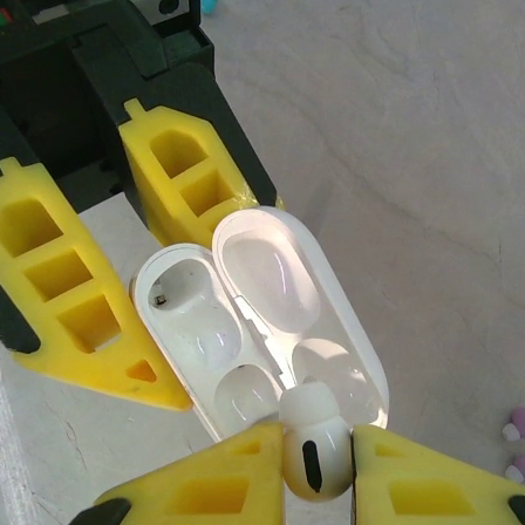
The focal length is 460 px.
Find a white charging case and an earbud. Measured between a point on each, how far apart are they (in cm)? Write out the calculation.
White charging case: pixel (252, 319), depth ≈ 10.3 cm
Earbud: pixel (318, 457), depth ≈ 8.4 cm
Gap in the image plane ≈ 2.8 cm
Depth gap = 10.3 - 8.4 = 1.9 cm
Total distance = √(gap in the image plane² + depth gap²) = √(2.8² + 1.9²) = 3.4 cm
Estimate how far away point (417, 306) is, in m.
0.363
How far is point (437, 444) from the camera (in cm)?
32.8
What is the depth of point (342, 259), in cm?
36.7
